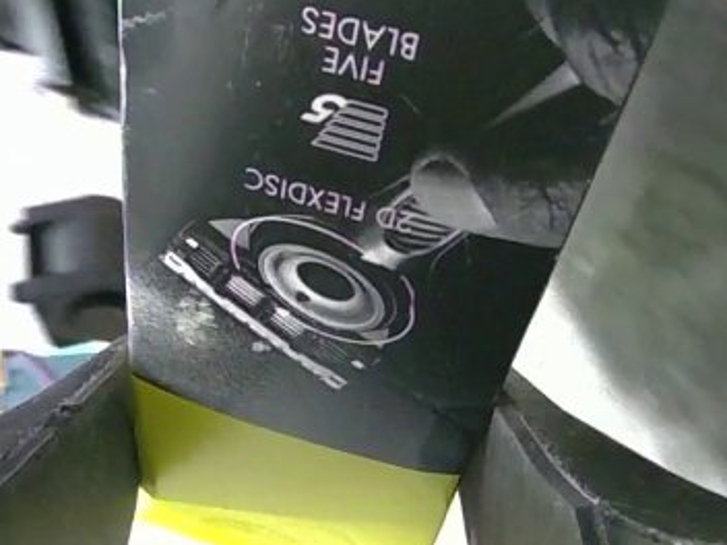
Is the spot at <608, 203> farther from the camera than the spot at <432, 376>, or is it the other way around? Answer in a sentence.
Of the spot at <608, 203> and the spot at <432, 376>, the more distant from the viewpoint is the spot at <608, 203>.
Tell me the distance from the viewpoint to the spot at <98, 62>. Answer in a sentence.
In camera coordinates, the spot at <98, 62> has a depth of 27.1 cm.
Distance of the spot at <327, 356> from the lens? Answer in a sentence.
From the viewpoint of this photo, the spot at <327, 356> is 11.9 cm away.
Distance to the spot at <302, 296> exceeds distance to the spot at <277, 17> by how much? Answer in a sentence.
Along the optical axis, the spot at <302, 296> is offset behind the spot at <277, 17> by 2.3 cm.
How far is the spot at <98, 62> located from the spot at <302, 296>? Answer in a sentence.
Measured in 3D, the distance from the spot at <98, 62> to the spot at <302, 296> is 19.3 cm.
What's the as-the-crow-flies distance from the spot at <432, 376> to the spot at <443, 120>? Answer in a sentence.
The actual distance between the spot at <432, 376> and the spot at <443, 120> is close to 4.1 cm.
